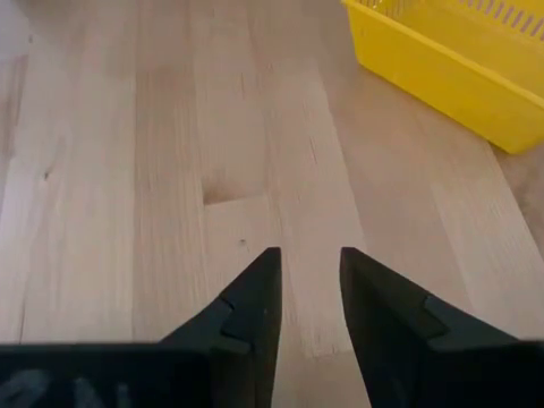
(1) Is the yellow basket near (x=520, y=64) at a distance of less than 180 millimeters from the tips of the gripper fingers?
Solution: nope
